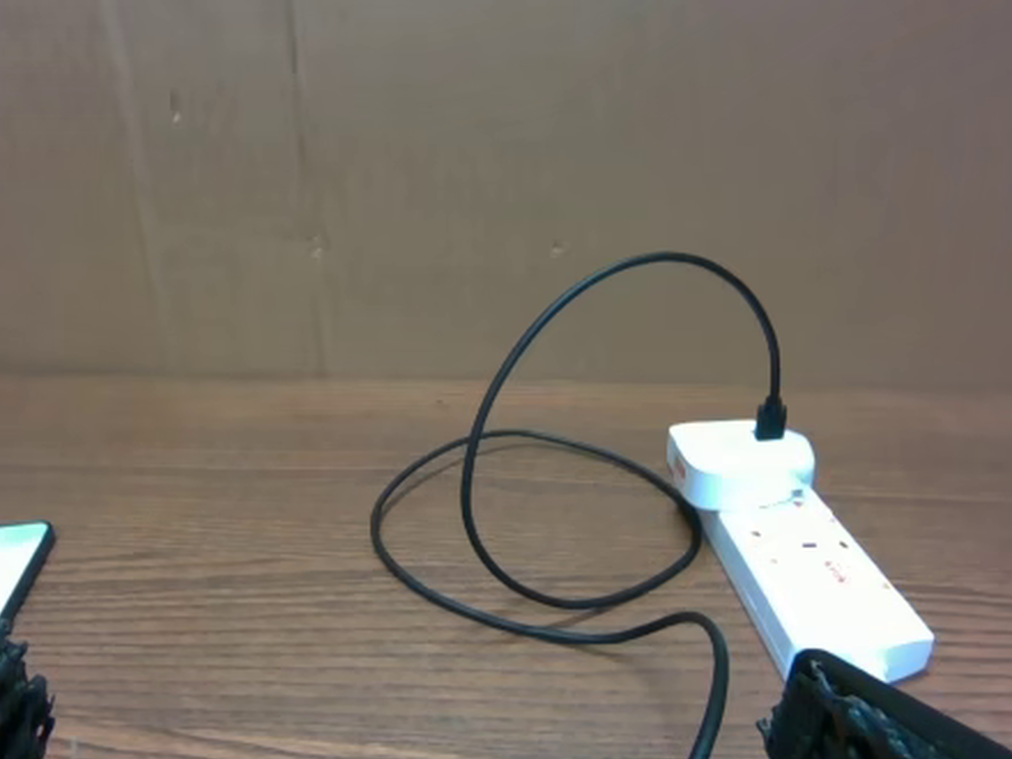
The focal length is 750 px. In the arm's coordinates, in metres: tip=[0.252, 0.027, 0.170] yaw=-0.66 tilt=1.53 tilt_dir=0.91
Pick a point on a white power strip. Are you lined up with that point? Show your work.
White power strip: at (819, 596)
Spot straight below the gripper: below the picture
Offset right in the picture ~ 0.173 m
Offset up in the picture ~ 0.194 m
Picture right, in the arm's axes = (cos(yaw), sin(yaw)) = (cos(-0.66), sin(-0.66)) = (0.790, -0.613)
Picture up, in the arm's axes = (-sin(yaw), cos(yaw)) = (0.613, 0.790)
Move = offset right * picture right + offset up * picture up = 0.173 * (0.790, -0.613) + 0.194 * (0.613, 0.790) = (0.256, 0.047) m
New position = tip + move = (0.252, 0.027) + (0.256, 0.047) = (0.508, 0.074) m
Distance to move = sqrt(0.256**2 + 0.047**2) = 0.260 m
Lined up (within 0.02 m)? 0.260 >= 0.02, so no
